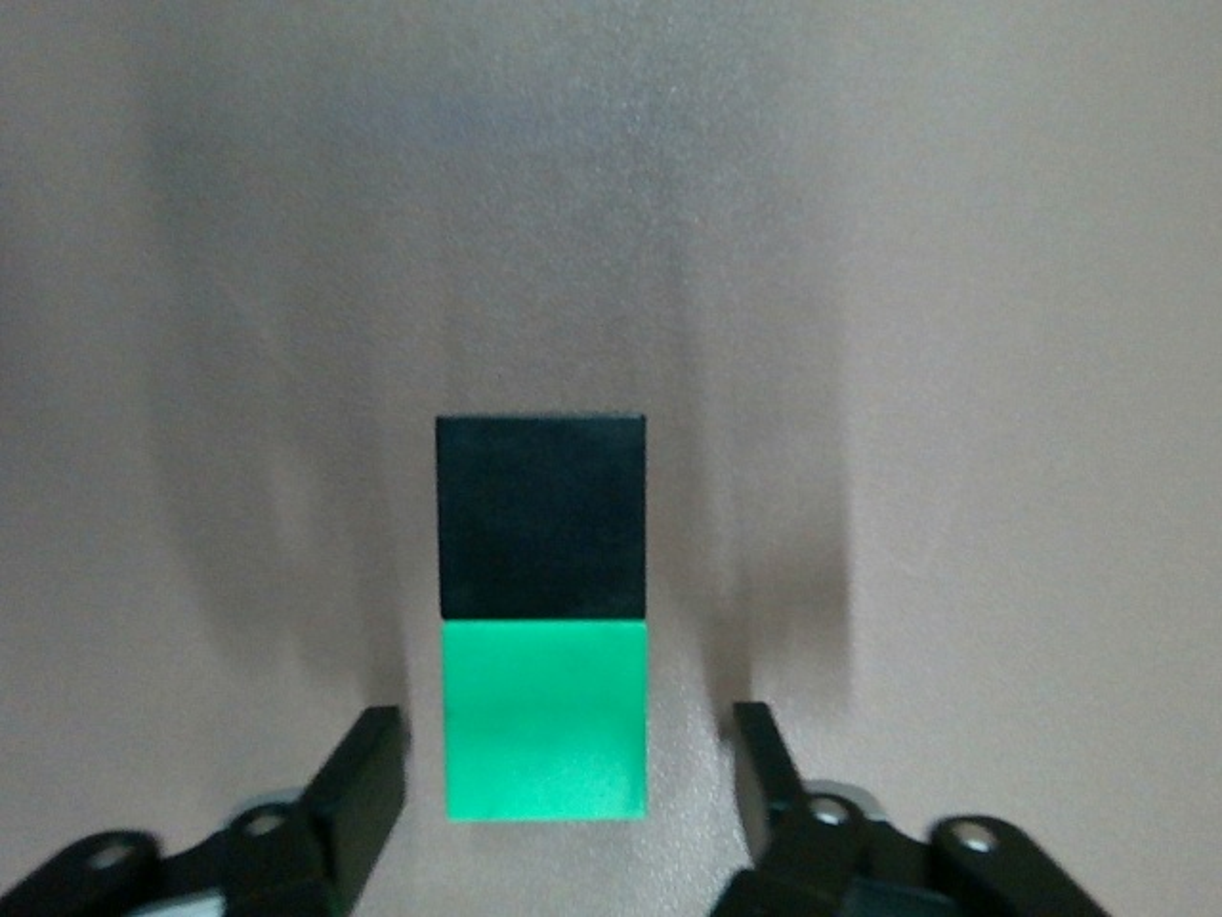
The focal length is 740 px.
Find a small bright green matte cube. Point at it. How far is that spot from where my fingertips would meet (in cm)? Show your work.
Where the fingertips would meet: pixel (567, 730), depth ≈ 16.4 cm
Small bright green matte cube: pixel (545, 696), depth ≈ 12.3 cm
Forward = object depth − fingertip depth = 12.3 − 16.4 = -4.1 cm
Right of the fingertips ≈ -0.1 cm
Down from the fingertips ≈ -2.1 cm
Total distance = √(forward² + right² + down²) = √((-4.1)² + (-0.1)² + (-2.1)²) = 4.6 cm
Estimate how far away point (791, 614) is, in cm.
15.6
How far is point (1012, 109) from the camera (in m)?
0.15
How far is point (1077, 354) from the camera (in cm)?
15.2
